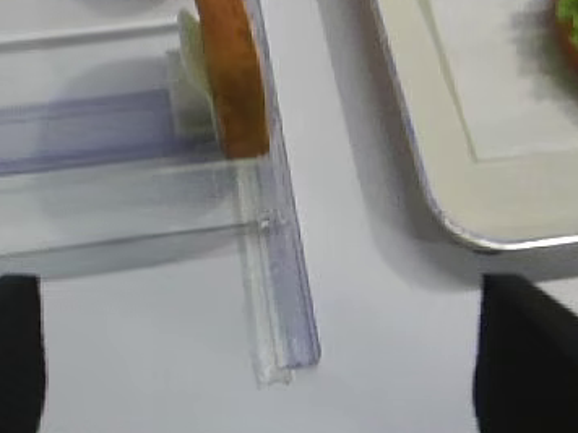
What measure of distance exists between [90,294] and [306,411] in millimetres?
100

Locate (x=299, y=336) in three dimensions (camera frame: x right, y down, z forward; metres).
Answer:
(0.004, 0.048, 0.325)

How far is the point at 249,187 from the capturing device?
1.164 feet

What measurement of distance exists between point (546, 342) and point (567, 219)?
10.51 inches

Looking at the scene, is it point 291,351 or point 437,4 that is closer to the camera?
point 291,351

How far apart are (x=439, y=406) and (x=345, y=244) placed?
75 millimetres

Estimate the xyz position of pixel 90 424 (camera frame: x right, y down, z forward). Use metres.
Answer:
(-0.076, 0.078, 0.309)

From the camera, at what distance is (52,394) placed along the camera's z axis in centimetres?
31.4

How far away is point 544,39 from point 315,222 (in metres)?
0.15

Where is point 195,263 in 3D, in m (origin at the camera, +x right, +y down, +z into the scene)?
(-0.040, 0.020, 0.339)

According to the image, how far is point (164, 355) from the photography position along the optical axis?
1.052ft

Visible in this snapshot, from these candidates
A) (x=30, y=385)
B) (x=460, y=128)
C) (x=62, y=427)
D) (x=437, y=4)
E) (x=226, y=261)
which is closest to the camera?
(x=30, y=385)

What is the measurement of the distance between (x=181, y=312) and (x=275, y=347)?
0.04 meters

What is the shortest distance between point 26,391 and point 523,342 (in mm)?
67

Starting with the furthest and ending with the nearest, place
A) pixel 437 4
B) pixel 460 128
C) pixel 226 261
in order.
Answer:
pixel 437 4, pixel 460 128, pixel 226 261

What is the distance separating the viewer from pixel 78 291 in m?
0.33

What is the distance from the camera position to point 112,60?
15.19 inches

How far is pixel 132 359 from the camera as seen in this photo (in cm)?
32.0

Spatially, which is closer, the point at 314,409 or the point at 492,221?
the point at 314,409

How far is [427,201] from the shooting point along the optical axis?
1.098 feet

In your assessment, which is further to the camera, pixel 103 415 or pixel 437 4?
pixel 437 4

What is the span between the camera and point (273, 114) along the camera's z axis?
1.224 feet

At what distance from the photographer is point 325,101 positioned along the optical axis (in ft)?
1.24
